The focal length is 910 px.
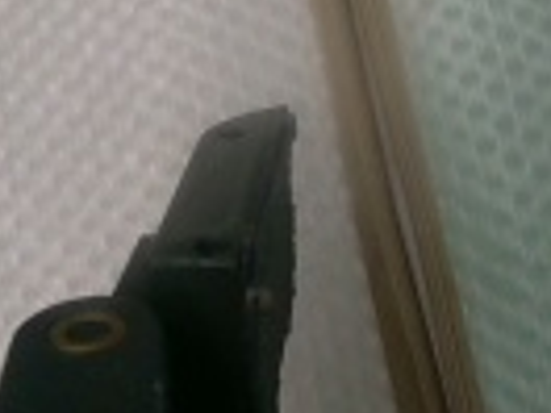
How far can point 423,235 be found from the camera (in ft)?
0.460

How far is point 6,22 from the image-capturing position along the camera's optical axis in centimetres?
15.0

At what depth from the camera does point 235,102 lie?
146 millimetres

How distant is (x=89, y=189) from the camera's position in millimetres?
145

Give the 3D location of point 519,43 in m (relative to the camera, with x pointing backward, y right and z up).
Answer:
(-0.144, 0.040, 0.026)

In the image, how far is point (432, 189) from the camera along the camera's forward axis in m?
0.141

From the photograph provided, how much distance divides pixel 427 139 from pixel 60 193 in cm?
5.8

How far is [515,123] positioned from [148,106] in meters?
0.059

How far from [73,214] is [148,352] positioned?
3.07 inches

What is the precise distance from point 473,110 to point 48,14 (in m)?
0.071

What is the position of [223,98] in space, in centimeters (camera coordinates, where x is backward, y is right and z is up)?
(-14.6, -0.8, 1.8)

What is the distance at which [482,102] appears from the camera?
143 millimetres

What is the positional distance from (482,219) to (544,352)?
0.073 ft

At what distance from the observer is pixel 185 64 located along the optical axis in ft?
0.485

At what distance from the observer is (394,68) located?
0.144m

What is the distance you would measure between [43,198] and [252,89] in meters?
0.037

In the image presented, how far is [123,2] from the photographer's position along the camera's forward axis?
15.0cm

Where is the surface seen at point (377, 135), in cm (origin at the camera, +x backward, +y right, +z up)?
(-14.3, 1.6, 1.1)
